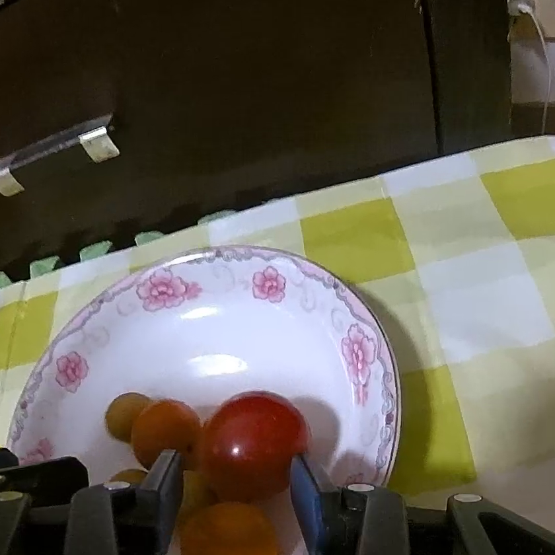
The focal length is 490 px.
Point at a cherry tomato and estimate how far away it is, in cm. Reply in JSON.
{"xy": [250, 443], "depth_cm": 17.0}
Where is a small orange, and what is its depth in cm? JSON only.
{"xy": [228, 542], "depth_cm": 16.1}
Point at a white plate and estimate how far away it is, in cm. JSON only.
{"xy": [202, 327], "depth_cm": 25.2}
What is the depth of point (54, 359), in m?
0.248
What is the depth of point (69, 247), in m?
0.340
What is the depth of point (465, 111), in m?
0.238
